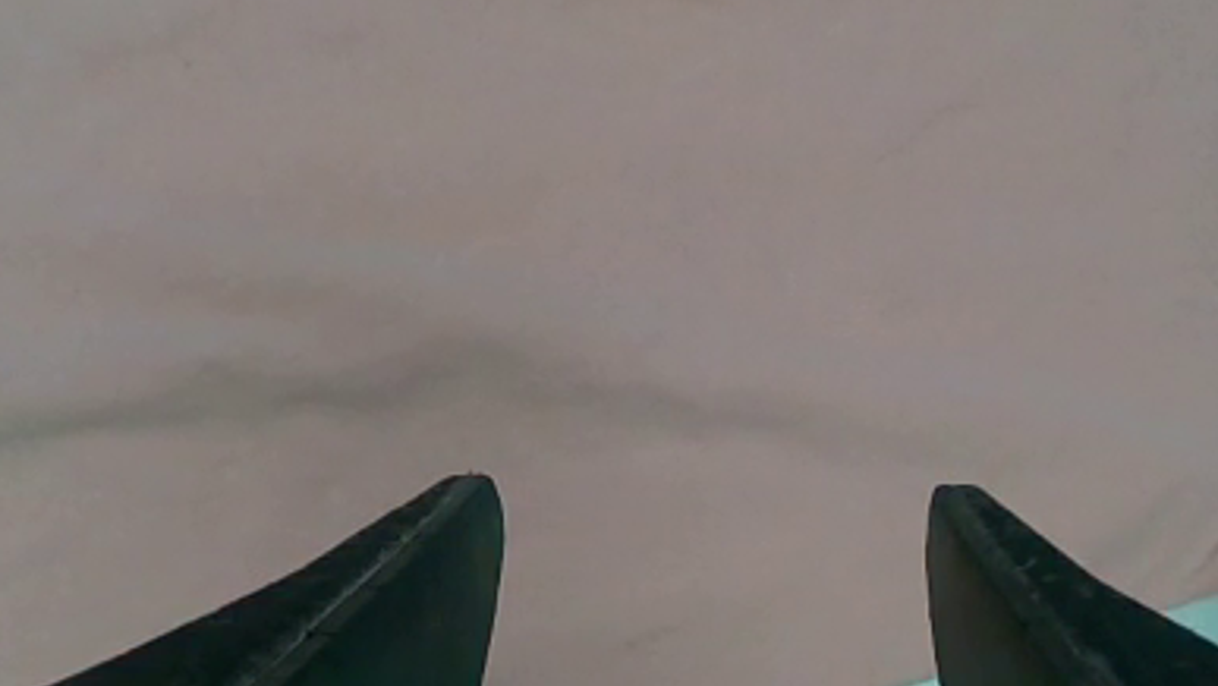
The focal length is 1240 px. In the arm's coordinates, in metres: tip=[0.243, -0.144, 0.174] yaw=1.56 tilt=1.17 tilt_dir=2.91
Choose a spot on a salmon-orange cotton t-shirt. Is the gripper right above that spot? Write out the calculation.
Salmon-orange cotton t-shirt: pixel (725, 70)
Going straight down, the gripper lands at: (421, 576)
Error right in the picture: about 0.071 m
Error up in the picture: about 0.140 m
Picture right, in the arm's axes = (cos(yaw), sin(yaw)) = (cos(1.56), sin(1.56)) = (0.011, 1.000)
Picture up, in the arm's axes = (-sin(yaw), cos(yaw)) = (-1.000, 0.011)
Move = error right * picture right + error up * picture up = 0.071 * (0.011, 1.000) + 0.140 * (-1.000, 0.011) = (-0.139, 0.073) m
New position = tip + move = (0.243, -0.144) + (-0.139, 0.073) = (0.104, -0.071) m
Distance to move = sqrt((-0.139)^2 + 0.073^2) = 0.157 m
Lined up (within 0.02 m)? 0.157 >= 0.02, so no
